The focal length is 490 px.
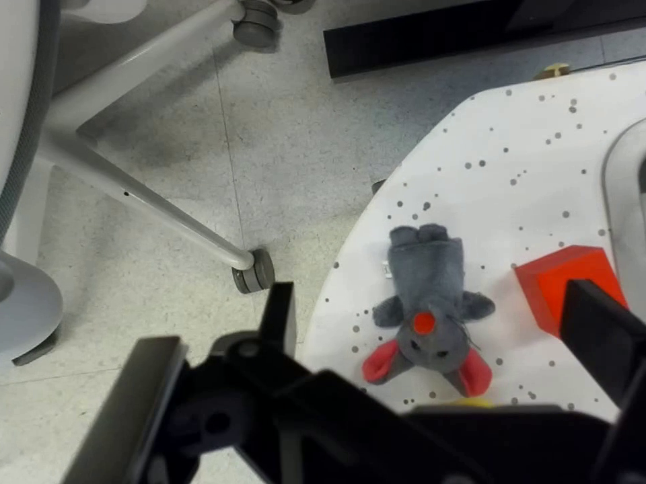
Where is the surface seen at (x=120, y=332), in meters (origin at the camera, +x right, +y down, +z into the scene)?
(-0.325, 0.146, 0.810)

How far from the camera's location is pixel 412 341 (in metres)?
0.201

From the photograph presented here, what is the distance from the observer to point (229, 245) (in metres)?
0.699

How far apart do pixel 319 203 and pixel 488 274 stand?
1.866 feet

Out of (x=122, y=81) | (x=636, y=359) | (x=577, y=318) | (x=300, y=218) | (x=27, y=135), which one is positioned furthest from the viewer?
(x=300, y=218)

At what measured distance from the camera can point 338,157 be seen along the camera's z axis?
77.6 cm

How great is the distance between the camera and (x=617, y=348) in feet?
0.416

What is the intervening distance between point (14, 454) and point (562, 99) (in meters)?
0.966

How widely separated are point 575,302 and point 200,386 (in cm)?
11.3

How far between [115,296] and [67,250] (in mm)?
108

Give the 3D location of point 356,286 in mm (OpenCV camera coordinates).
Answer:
(16, 20, 225)

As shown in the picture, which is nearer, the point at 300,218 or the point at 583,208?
the point at 583,208

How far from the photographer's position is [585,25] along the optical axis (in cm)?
71.2

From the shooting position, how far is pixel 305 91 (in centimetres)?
78.2

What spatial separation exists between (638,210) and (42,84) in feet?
1.286

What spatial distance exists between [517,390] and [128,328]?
28.17 inches

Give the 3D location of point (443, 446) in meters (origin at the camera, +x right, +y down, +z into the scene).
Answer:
(0.019, 0.032, 0.075)

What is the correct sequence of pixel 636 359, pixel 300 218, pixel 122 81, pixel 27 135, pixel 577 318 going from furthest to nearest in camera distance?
pixel 300 218, pixel 122 81, pixel 27 135, pixel 577 318, pixel 636 359

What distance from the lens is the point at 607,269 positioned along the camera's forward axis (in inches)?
7.39

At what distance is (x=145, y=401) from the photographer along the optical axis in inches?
3.80

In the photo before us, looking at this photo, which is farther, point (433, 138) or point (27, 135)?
point (27, 135)

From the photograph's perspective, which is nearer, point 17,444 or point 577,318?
point 577,318

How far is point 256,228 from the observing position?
0.788m
